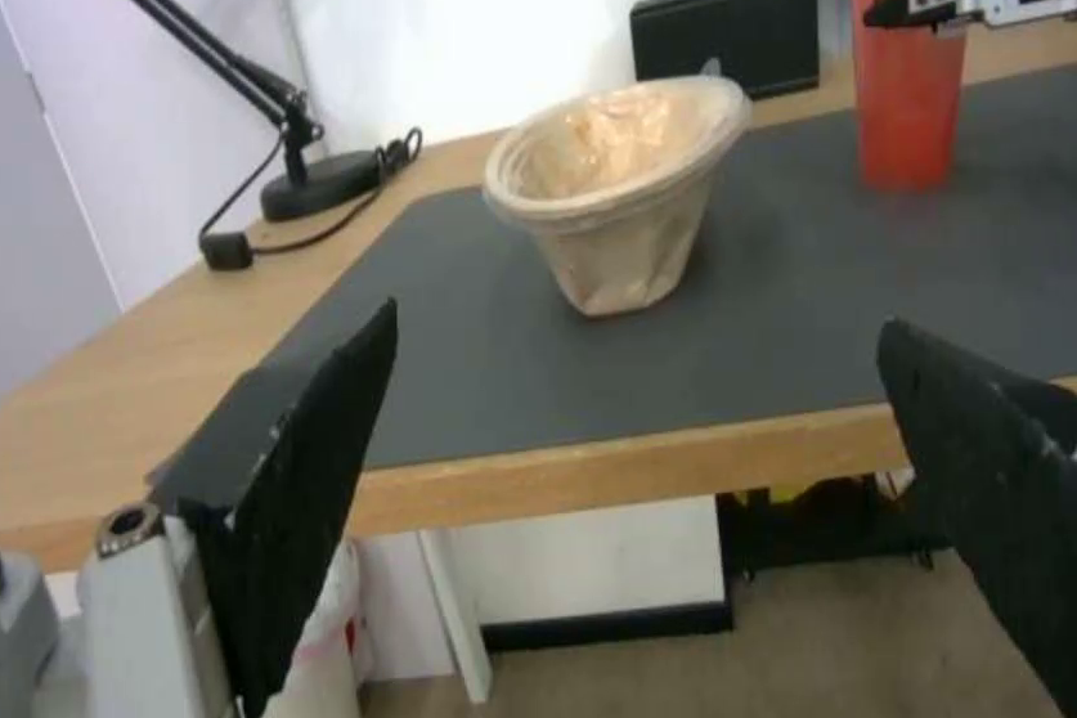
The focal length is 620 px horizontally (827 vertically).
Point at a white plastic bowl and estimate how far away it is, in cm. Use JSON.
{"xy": [628, 220], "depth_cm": 29.8}
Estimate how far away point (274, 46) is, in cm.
85.6
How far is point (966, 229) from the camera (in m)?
0.338
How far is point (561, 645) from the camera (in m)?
1.244
